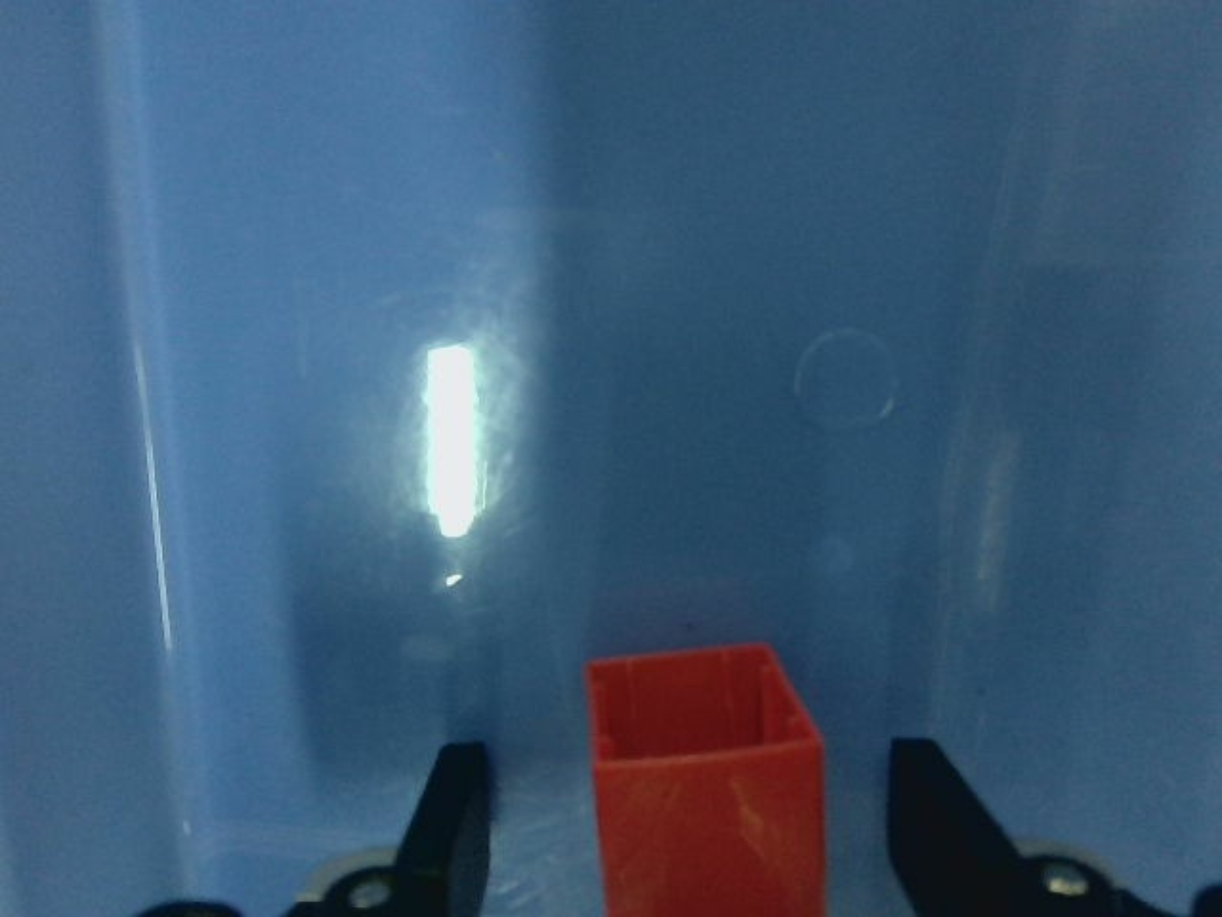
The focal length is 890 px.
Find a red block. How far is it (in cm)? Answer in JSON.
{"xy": [707, 736], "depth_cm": 14.2}
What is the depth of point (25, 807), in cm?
12.5
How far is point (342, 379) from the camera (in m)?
0.133
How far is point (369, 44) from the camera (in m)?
0.123
